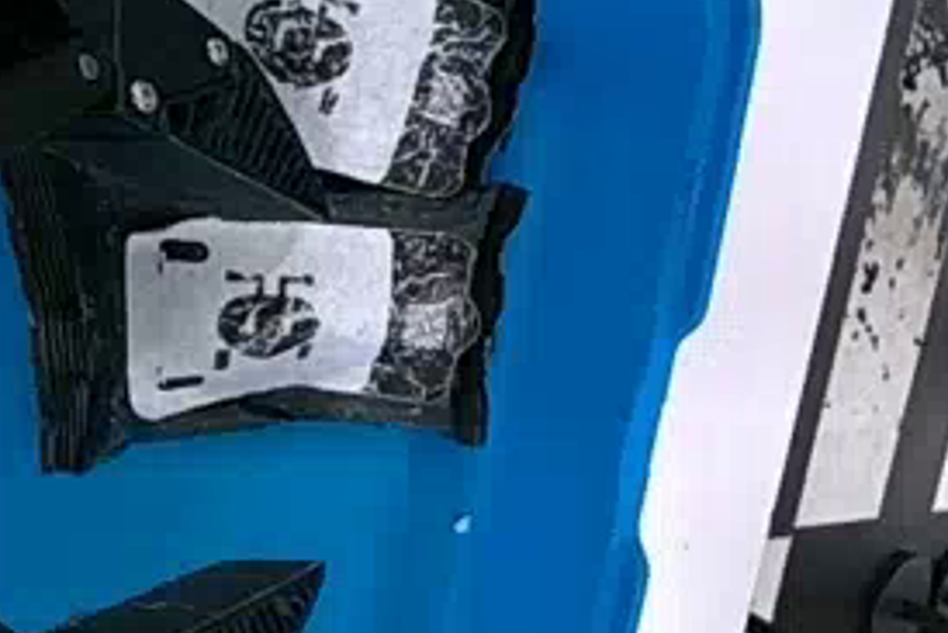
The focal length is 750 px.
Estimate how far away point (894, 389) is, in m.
1.99
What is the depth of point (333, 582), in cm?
28.1
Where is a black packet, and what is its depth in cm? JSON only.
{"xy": [88, 212], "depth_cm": 19.7}
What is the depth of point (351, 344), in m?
0.24
